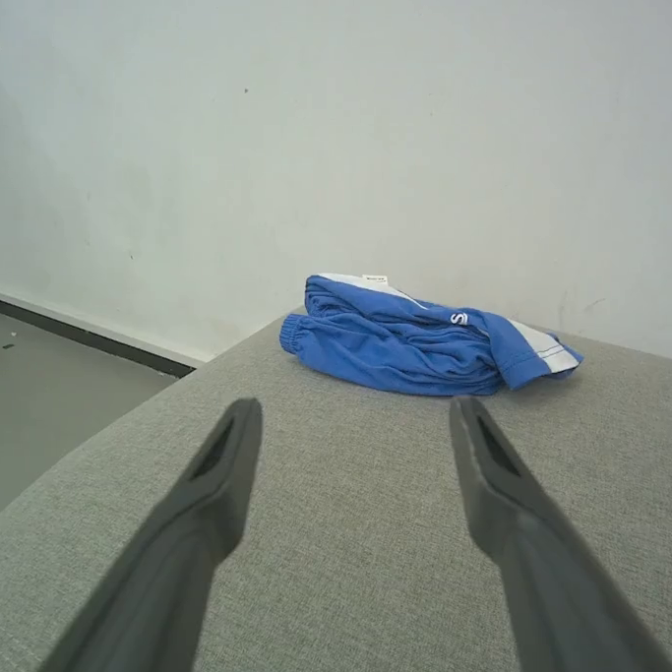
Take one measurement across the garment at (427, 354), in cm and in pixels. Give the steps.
Actual span ≈ 7.2 cm
Edges: (414, 394), (443, 307)
Apparent span = √((443 − 414)² + (394 − 307)²) = 92 px
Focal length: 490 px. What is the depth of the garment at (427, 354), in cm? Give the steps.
Depth = focal length × actual span / apparent span = 490 × 7.2 / 92 = 38.3 cm
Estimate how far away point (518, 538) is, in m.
0.072
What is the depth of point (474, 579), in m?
0.243
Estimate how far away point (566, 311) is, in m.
0.671
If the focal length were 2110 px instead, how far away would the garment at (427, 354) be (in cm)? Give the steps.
Depth = focal length × actual span / apparent span = 2110 × 7.2 / 92 = 165.1 cm
